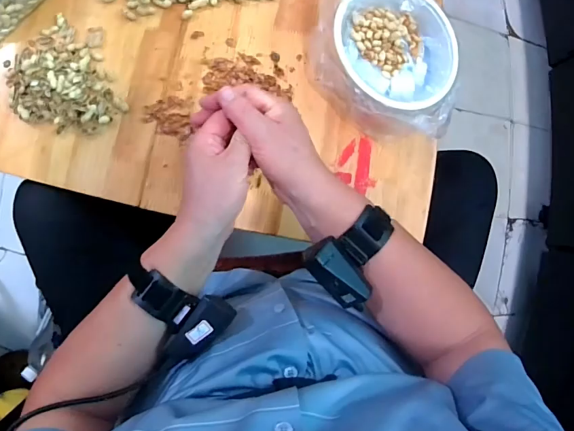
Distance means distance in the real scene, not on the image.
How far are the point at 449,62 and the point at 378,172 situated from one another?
0.18 metres

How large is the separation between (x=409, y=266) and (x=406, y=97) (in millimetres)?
253

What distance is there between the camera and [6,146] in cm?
48.8

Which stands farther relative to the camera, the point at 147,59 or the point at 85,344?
the point at 147,59

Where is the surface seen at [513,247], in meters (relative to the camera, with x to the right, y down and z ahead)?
(0.752, 0.130, 1.232)

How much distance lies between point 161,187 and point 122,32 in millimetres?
228

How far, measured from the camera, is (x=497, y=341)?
14.13 inches

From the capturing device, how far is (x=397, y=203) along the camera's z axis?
22.57 inches

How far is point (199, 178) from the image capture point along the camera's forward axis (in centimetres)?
37.5

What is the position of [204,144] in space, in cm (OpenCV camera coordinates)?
(-7.8, -6.8, 38.8)

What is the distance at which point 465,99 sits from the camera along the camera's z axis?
1.24 metres

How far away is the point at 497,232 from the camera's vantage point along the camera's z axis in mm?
1228

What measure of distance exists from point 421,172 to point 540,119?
1054 millimetres

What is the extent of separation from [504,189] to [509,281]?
294mm

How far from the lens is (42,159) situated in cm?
50.2

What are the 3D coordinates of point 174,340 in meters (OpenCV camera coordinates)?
(-0.104, 0.125, 0.386)

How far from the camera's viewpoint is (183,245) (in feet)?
1.22

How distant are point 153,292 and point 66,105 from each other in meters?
0.30

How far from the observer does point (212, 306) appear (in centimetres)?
37.3
